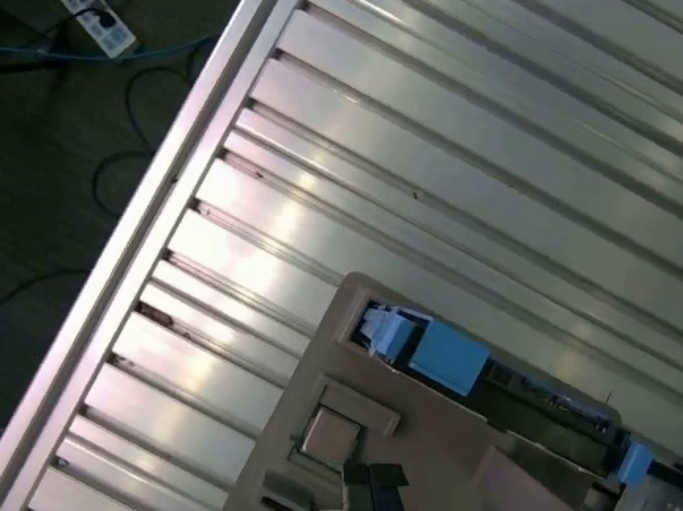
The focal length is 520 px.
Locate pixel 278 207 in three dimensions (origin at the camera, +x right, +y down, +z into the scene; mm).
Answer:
(-43, -33, 364)

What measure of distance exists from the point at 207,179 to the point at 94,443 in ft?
0.64

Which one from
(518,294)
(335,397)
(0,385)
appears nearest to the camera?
(335,397)

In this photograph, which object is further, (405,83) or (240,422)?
(405,83)

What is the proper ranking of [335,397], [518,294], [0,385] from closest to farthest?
1. [335,397]
2. [518,294]
3. [0,385]

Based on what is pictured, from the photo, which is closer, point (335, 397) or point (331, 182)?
point (335, 397)

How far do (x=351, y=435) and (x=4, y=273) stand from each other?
1.14m

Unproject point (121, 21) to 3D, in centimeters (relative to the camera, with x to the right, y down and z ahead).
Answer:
(-50.5, -53.8, 122.1)

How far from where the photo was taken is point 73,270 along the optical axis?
1177 mm

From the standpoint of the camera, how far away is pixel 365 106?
1.235 ft

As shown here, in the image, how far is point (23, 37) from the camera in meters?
1.17

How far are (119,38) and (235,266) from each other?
107.3cm

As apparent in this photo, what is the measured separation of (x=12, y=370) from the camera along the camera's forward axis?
1.16 metres

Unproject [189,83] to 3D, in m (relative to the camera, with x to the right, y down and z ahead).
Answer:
(-0.351, -0.396, 1.222)

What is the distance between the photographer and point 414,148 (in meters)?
0.37

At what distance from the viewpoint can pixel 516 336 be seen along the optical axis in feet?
1.19

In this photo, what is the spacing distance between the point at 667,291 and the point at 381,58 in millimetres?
262

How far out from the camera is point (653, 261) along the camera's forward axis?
14.64 inches

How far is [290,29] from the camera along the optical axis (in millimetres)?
374

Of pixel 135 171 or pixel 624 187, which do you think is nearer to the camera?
pixel 624 187

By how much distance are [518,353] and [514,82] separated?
19.2 cm

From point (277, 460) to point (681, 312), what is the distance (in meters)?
0.30

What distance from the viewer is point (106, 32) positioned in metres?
1.20
